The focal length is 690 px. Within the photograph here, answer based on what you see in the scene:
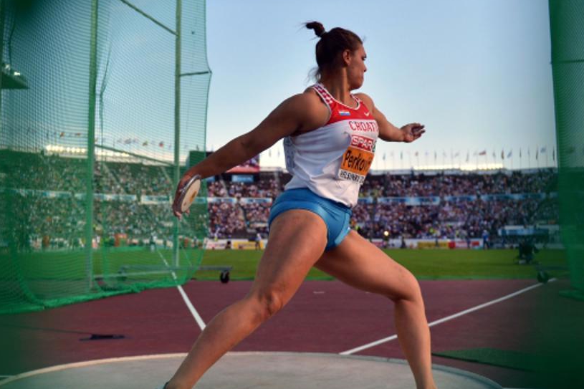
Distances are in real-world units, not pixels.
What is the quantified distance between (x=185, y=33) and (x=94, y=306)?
6114 mm

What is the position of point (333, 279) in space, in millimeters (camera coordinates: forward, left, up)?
(15842, -943, -1948)

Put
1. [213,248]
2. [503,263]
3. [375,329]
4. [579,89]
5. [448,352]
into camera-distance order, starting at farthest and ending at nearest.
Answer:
[213,248]
[503,263]
[579,89]
[375,329]
[448,352]

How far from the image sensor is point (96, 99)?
10090 millimetres

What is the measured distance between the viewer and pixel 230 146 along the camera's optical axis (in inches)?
112

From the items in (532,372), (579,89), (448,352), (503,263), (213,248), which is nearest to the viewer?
(532,372)

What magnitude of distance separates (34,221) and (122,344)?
12.7 ft

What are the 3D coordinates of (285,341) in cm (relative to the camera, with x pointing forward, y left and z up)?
(631, 6, -134)

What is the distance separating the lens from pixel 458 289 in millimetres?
12787

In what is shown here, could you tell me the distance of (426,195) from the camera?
62050 millimetres

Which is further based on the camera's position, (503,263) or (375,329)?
(503,263)

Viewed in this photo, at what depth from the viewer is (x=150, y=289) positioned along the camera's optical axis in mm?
12264

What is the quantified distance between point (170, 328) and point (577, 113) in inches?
255

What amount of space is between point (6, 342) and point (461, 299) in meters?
7.02

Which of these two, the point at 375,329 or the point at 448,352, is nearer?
the point at 448,352

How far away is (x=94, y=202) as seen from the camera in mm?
10706

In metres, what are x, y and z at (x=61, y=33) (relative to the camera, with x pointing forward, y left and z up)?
(9.07, 3.11, 2.17)

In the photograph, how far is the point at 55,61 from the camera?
9027mm

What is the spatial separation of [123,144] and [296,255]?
874 cm

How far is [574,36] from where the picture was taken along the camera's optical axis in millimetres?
9367

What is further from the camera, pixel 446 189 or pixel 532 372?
pixel 446 189

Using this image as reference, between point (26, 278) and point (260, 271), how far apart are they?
280 inches

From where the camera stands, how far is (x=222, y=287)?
13315mm
